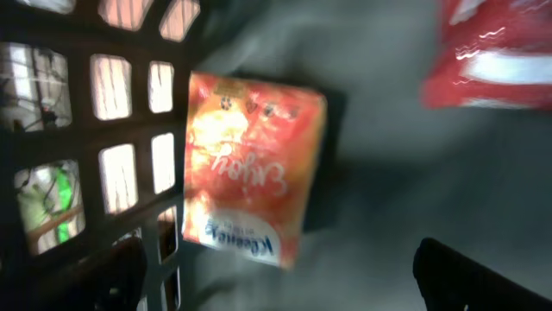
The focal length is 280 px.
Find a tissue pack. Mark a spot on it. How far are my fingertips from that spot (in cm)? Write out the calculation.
Where the fingertips would meet: at (275, 255), depth ≈ 9.5 cm
Tissue pack: at (250, 164), depth ≈ 10.5 cm
Forward = object depth − fingertip depth = 10.5 − 9.5 = 1.0 cm
Right of the fingertips ≈ -0.9 cm
Down from the fingertips ≈ -3.0 cm
Total distance = √(forward² + right² + down²) = √(1.0² + (-0.9)² + (-3.0)²) = 3.3 cm
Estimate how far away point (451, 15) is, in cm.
9.1
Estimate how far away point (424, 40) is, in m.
0.108
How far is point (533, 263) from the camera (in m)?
0.119
